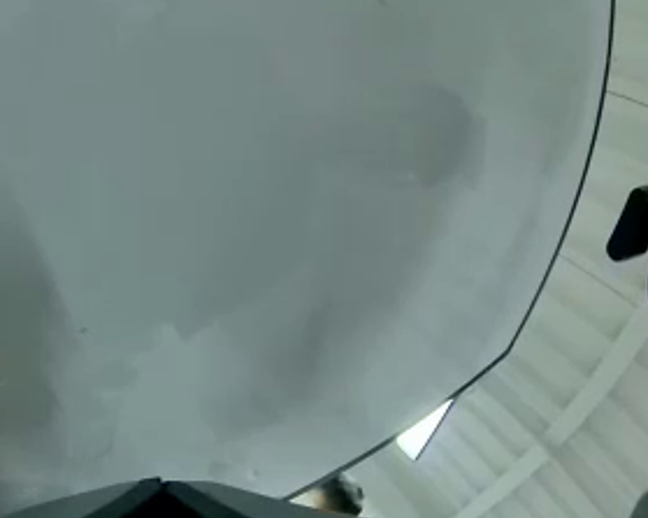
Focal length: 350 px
### Please tell me the depth of pixel (458, 45) as seen from the camera. Tell me briefly.
The camera is 0.3 metres from pixel (458, 45).

### Estimate the distance that separates pixel (375, 475) and pixel (444, 470). Tell me briefly.
Roughly 0.6 metres in a straight line.

### What is the true 3D distance from pixel (419, 465) to pixel (458, 45)? Tell me briefly.
That's roughly 3.3 metres.

### What's the depth to pixel (444, 470)? Tell me briefly.
About 2.6 metres from the camera.

### camera to pixel (419, 465) distance pls
Tell me briefly.
It's about 2.9 metres away.

### What's the depth to pixel (375, 475)? Tell me briefly.
I'd say 2.7 metres.

